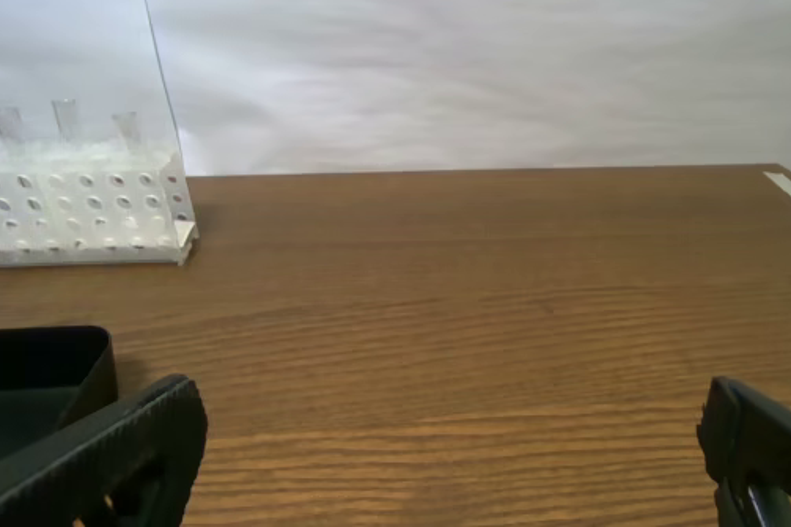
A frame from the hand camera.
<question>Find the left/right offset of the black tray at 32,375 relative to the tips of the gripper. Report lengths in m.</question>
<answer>0.267 m left</answer>
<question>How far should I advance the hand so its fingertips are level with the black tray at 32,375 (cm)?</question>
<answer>~13.2 cm</answer>
